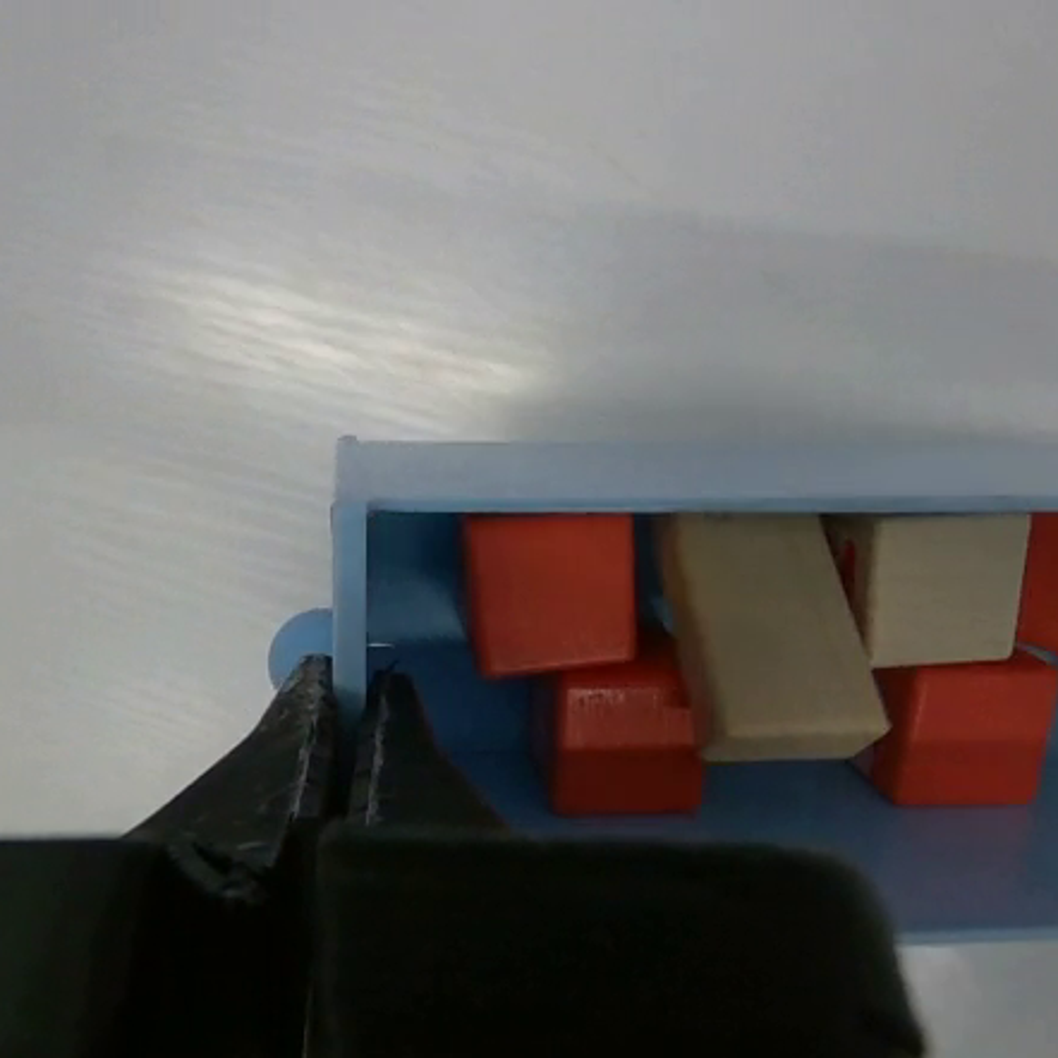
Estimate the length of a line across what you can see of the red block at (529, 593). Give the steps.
Actual size ≈ 2.9 cm
Endpoints: (468, 596), (634, 590)
Size in pixels = √((634 − 468)² + (596 − 590)²) = 166 px
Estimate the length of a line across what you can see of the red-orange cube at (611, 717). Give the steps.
Actual size ≈ 2.8 cm
Endpoints: (601, 666), (630, 812)
Size in pixels = √((630 − 601)² + (812 − 666)²) = 149 px
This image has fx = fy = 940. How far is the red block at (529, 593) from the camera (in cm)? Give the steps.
Distance from the camera = focal length × actual size / size in pixels = 940 × 2.9 / 166 = 16.4 cm
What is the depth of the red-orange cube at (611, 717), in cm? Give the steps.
Distance from the camera = focal length × actual size / size in pixels = 940 × 2.8 / 149 = 17.7 cm
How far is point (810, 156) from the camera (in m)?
0.209
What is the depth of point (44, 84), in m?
0.236
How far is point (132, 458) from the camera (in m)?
0.247
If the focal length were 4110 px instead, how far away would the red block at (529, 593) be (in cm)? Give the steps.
Distance from the camera = focal length × actual size / size in pixels = 4110 × 2.9 / 166 = 71.8 cm
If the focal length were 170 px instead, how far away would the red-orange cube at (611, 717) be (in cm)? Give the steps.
Distance from the camera = focal length × actual size / size in pixels = 170 × 2.8 / 149 = 3.2 cm
